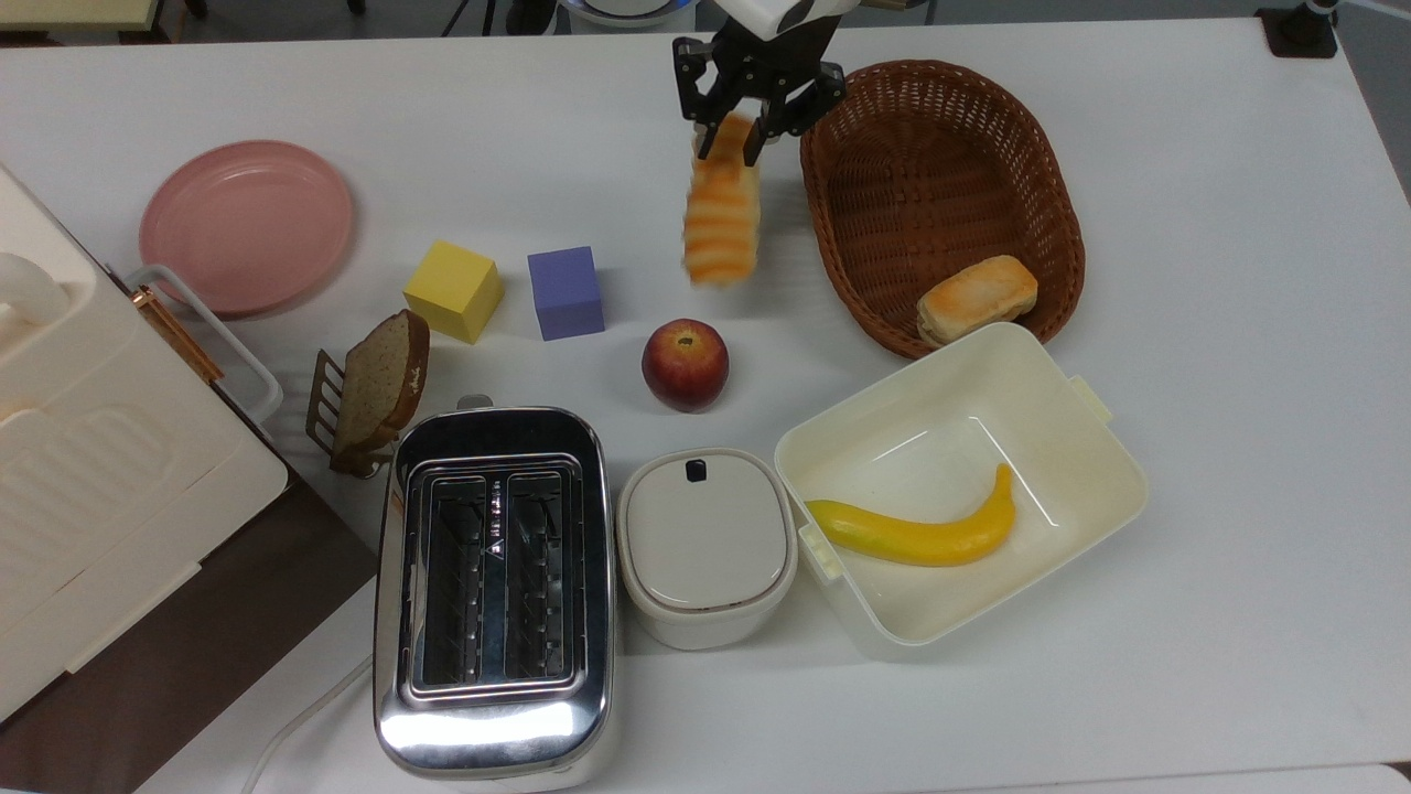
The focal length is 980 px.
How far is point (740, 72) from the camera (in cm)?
72.6
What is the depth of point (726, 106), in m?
0.753
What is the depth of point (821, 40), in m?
0.684
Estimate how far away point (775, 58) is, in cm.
68.9
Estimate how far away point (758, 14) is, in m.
0.606
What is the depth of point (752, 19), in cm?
61.1
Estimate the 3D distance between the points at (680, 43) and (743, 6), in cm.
12.5
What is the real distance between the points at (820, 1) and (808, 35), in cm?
4.3
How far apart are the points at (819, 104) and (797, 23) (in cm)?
10.7
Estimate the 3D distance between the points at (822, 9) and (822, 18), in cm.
2.8
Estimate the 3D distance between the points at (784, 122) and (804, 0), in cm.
17.3
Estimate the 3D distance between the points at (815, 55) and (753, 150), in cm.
12.3
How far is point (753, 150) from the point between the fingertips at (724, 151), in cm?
2.7
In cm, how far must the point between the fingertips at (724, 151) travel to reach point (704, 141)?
3.2
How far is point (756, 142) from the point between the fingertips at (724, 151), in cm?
3.3
